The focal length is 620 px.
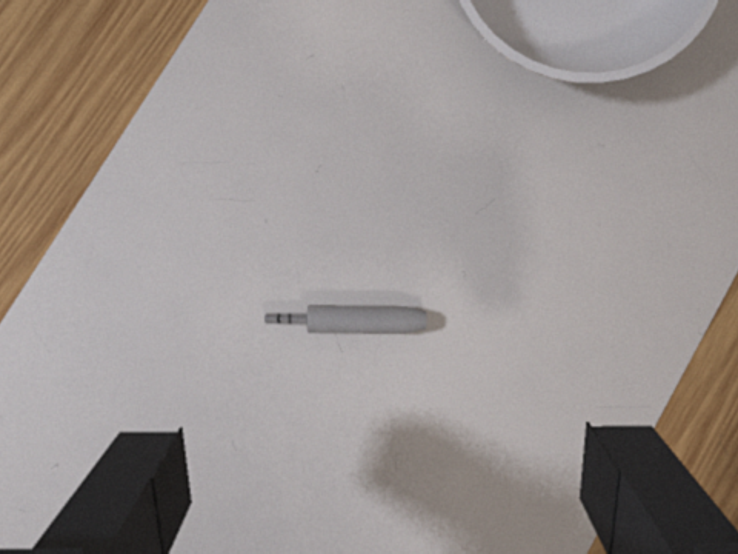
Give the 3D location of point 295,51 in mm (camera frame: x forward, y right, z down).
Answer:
(213, -25, -78)

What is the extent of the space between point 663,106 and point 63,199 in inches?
8.10

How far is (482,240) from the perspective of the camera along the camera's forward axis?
0.669 feet

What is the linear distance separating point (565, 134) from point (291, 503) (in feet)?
0.495

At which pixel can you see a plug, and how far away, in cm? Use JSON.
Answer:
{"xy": [354, 319], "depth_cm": 19.3}

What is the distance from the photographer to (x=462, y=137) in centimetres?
20.8

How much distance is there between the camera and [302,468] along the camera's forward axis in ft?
0.647

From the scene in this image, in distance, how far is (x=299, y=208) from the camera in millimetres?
207

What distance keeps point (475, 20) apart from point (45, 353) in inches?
6.86

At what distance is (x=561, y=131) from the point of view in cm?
20.7

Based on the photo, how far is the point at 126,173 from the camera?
20.9 cm

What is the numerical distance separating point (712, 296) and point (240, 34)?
18.1 cm

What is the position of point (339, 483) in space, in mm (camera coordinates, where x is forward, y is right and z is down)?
(196, -10, 66)

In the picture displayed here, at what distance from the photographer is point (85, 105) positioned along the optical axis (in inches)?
8.40

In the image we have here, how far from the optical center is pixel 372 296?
20.3 centimetres
